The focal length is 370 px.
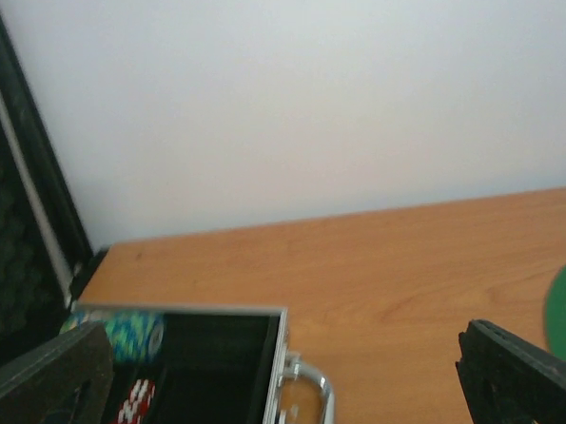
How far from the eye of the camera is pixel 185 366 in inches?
11.08

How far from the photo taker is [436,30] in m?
0.440

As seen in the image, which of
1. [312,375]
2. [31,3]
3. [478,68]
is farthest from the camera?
[478,68]

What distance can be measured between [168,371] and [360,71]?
385 millimetres

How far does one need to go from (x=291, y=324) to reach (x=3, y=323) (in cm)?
23.5

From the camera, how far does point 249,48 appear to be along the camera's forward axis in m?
0.431

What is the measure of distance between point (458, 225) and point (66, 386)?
474 millimetres

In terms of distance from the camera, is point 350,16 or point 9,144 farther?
point 350,16

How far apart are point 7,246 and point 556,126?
64.9 cm

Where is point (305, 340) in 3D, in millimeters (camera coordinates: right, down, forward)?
(20, 112, 323)

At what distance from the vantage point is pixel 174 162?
486mm

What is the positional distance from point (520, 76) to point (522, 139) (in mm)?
87

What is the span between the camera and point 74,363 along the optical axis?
80 millimetres

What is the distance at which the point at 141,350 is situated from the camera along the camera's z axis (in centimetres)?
29.4

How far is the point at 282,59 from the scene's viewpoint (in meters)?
0.440

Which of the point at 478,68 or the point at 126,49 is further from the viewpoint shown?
the point at 478,68

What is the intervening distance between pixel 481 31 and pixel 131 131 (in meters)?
0.446

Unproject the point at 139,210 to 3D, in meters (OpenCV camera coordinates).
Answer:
(-0.200, -0.002, 0.515)

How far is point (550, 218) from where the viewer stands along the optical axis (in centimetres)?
46.2

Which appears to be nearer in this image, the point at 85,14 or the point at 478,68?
the point at 85,14

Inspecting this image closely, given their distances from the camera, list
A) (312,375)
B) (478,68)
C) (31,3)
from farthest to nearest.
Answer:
(478,68), (31,3), (312,375)

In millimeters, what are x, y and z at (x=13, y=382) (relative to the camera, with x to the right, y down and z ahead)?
(-46, 29, 63)

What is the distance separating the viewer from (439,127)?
1.627ft
